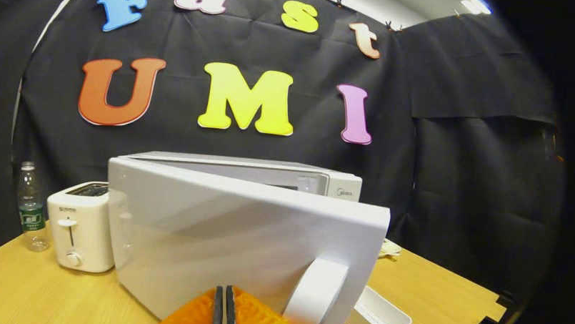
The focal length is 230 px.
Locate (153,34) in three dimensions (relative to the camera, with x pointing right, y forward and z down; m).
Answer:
(-0.447, 0.624, -0.570)

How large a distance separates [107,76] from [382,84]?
1.145 metres

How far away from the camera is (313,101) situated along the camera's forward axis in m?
0.875

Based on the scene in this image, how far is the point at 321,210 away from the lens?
126 mm

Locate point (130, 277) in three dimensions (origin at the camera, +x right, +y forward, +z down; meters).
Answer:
(-0.195, 0.206, 0.168)

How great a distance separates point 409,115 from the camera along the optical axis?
1.024 meters

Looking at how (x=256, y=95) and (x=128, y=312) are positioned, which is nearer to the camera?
(x=128, y=312)

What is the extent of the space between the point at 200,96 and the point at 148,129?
21.7 centimetres

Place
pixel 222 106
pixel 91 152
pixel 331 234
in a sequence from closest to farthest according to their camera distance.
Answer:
pixel 331 234 < pixel 91 152 < pixel 222 106

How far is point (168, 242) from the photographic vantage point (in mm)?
165

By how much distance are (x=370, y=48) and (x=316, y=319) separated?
50.27 inches

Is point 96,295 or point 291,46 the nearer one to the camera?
point 96,295

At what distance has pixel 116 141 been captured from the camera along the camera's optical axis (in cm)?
56.7

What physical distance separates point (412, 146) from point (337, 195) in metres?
0.877

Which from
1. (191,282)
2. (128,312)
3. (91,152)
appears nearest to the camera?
(191,282)

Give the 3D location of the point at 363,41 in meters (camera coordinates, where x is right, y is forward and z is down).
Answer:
(0.443, 1.004, -0.715)

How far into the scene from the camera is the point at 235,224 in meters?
0.141

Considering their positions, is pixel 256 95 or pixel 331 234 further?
pixel 256 95

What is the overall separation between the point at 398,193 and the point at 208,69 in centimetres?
99.0

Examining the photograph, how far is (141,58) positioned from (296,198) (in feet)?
2.682

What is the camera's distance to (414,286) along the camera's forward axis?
1.266 ft

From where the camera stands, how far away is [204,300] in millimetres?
105

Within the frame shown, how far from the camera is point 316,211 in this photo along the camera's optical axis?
0.127 meters
